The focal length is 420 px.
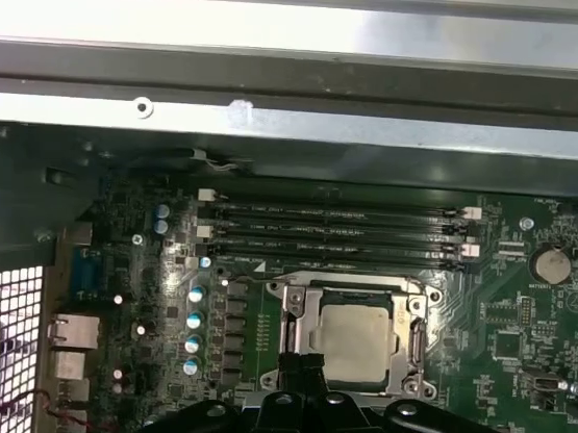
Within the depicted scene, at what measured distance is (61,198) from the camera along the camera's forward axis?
0.549 feet

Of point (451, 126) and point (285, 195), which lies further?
point (285, 195)

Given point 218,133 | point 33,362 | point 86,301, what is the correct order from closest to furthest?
point 218,133 < point 33,362 < point 86,301

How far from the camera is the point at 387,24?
273mm

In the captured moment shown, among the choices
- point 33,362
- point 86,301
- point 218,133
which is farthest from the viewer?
point 86,301

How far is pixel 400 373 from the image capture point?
0.775 feet

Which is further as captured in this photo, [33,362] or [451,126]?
[33,362]

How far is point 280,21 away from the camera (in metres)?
0.271

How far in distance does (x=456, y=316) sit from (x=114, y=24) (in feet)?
0.931

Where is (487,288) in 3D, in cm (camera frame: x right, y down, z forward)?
(11.7, 4.3, 24.6)

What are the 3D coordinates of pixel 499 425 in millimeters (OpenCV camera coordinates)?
(123, 122, 245)

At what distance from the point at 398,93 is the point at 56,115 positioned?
7.9 cm

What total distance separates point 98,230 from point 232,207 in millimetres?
79

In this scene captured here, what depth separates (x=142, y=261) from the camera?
0.240 m

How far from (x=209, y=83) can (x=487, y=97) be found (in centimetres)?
6.4

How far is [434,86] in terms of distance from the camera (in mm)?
95

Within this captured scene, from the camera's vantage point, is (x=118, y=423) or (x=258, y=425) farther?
(x=118, y=423)

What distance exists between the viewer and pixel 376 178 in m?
0.224

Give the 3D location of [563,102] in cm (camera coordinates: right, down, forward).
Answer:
(6.3, -2.6, 9.5)

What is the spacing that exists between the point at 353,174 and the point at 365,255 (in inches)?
2.04

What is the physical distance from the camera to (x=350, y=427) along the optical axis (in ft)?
0.321

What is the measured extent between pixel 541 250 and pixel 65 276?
0.886ft

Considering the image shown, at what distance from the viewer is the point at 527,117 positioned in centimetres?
9.6
